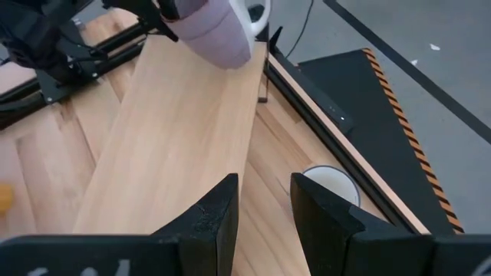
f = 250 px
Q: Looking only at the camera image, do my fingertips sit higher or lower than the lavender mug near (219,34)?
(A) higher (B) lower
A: B
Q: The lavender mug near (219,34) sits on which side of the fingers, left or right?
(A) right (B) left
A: B
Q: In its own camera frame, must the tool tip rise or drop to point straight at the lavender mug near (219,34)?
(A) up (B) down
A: A
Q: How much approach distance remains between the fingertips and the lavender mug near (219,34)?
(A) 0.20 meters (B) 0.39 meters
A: A
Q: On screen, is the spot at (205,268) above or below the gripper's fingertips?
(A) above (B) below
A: B
